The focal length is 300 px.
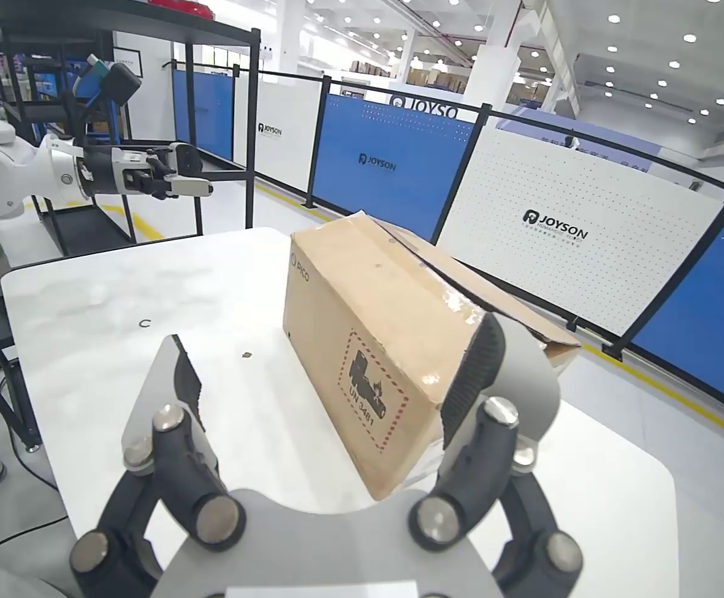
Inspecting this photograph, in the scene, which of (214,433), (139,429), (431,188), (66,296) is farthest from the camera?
(431,188)

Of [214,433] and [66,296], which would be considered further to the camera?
[66,296]

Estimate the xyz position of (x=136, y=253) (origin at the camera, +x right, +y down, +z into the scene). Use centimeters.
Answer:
(-46.5, -9.0, 57.7)

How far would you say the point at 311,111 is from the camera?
2853mm

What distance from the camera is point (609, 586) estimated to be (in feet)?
0.927

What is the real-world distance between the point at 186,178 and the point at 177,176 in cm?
1.4

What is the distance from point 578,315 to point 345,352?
2425mm

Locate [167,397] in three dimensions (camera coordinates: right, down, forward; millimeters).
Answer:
(-58, 30, 83)

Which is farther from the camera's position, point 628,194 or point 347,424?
point 628,194

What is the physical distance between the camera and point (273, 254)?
0.699 meters

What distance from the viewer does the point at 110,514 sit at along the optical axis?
0.213 ft

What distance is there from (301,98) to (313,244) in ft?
10.388

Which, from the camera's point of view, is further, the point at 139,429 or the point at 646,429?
the point at 646,429

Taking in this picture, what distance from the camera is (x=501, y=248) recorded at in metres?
2.320

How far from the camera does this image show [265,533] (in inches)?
2.11

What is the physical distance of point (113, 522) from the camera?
2.51 inches

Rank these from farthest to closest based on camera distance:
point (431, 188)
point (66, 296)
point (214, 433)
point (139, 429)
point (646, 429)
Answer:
point (431, 188), point (646, 429), point (66, 296), point (214, 433), point (139, 429)

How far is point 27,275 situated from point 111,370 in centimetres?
30.1

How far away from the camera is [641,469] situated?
418mm

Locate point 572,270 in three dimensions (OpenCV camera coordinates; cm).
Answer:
(145.3, -18.6, 210.3)

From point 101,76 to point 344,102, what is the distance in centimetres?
278.6

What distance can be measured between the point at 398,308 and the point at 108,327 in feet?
1.367

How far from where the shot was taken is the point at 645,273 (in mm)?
1869
